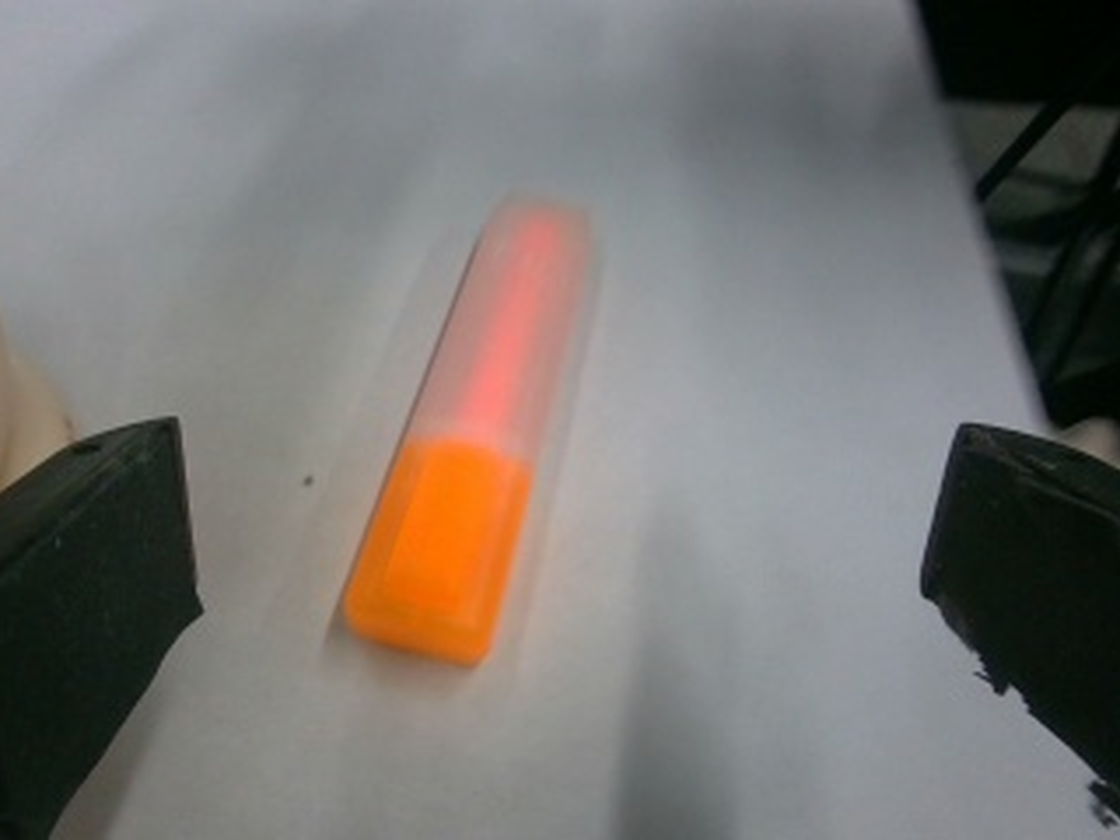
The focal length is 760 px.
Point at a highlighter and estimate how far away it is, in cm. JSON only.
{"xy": [428, 586], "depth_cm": 13.0}
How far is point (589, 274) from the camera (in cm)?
19.9
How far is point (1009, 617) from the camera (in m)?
0.08
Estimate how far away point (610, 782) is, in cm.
12.6
